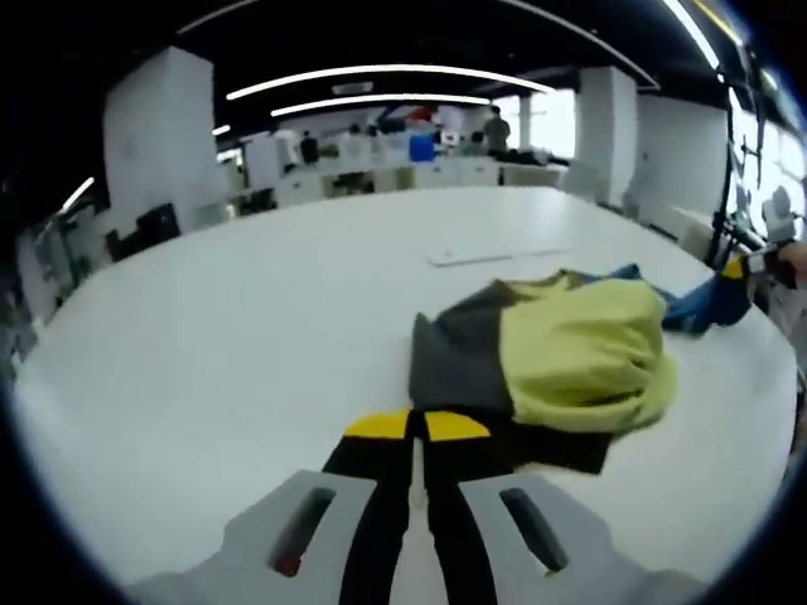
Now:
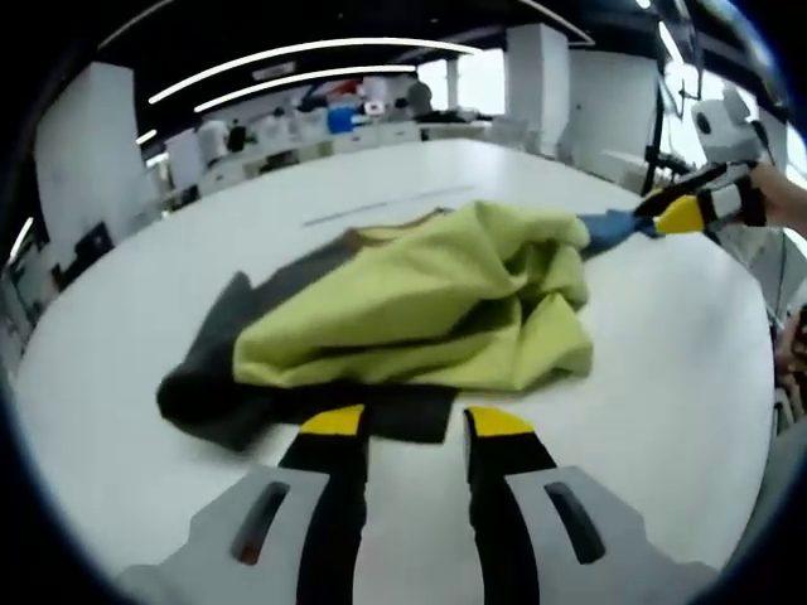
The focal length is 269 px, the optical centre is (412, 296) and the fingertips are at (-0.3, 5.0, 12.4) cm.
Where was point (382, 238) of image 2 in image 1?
[531, 295]
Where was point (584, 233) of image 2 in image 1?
[664, 307]
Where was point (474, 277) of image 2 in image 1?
[633, 344]
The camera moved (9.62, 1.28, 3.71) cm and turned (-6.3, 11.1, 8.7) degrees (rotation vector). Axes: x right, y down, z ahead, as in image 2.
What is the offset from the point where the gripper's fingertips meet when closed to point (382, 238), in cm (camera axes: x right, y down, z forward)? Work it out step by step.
Match in image 1: (531, 295)
Lens distortion: too large to triangulate
Estimated depth ≈ 27.1 cm
Right of the camera = (x − centre x) × depth / focal length = (382 − 412) × 27.1 / 269 = -3.0 cm
Down from the camera = (y − centre y) × depth / focal length = (238 − 296) × 27.1 / 269 = -5.8 cm
From the fingertips = (right, down, depth) − fingertips = (-3.0, -5.8, 27.1) − (-0.3, 5.0, 12.4) = (-2.7, -10.8, 14.7) cm
If I closed now, would that point be between the fingertips? no
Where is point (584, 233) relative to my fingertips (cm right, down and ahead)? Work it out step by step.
Match in image 1: (664, 307)
Lens distortion: too large to triangulate
Estimated depth ≈ 21.7 cm
Right of the camera ≈ 16.6 cm
Down from the camera ≈ -6.1 cm
From the fingertips = (right, down, depth) − fingertips = (16.6, -6.1, 21.7) − (-0.3, 5.0, 12.4) = (16.9, -11.1, 9.3) cm
If I closed now, would that point be between the fingertips? no
